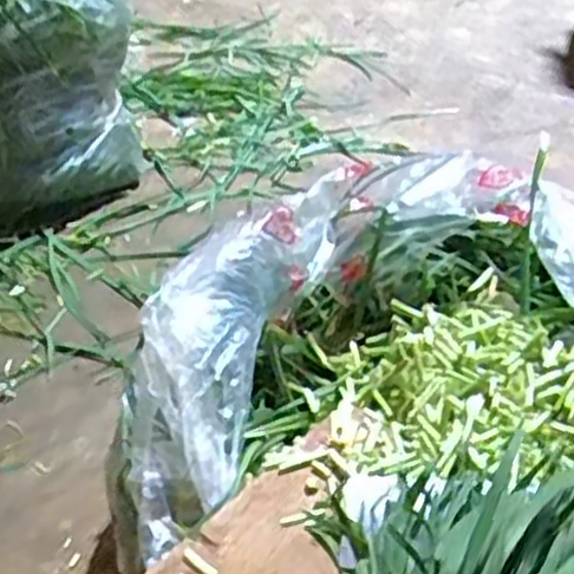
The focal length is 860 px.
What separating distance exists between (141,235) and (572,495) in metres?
0.889

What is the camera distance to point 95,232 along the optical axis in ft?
4.385

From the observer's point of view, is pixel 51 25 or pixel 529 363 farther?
pixel 51 25

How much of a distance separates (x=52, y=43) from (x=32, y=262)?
31.2 centimetres

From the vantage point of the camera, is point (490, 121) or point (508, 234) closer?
point (508, 234)

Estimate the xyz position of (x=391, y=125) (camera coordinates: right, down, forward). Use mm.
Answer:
(194, -293, 1610)

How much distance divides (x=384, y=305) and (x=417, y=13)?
1.399m

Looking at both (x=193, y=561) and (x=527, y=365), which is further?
(x=527, y=365)

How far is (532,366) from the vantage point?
2.235 ft

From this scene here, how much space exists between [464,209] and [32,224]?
0.824 metres

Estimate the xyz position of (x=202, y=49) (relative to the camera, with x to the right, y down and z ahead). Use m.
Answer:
(-0.174, -0.489, 1.848)

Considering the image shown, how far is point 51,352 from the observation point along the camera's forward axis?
1.134 meters

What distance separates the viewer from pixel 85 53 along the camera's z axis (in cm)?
130.7

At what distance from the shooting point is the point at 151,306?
2.415ft

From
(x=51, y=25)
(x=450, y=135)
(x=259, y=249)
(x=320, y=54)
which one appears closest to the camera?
(x=259, y=249)

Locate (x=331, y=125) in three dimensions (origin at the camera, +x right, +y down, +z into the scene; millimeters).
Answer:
(83, -294, 1618)

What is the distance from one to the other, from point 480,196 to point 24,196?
2.588 feet

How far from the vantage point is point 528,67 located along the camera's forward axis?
178.0 cm

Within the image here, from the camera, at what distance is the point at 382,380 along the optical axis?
2.438ft

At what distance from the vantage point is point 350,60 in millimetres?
1806

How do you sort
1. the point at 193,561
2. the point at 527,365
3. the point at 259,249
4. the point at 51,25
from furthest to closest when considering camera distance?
the point at 51,25, the point at 259,249, the point at 527,365, the point at 193,561

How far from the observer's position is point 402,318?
0.773 m

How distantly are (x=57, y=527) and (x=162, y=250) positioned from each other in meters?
0.490
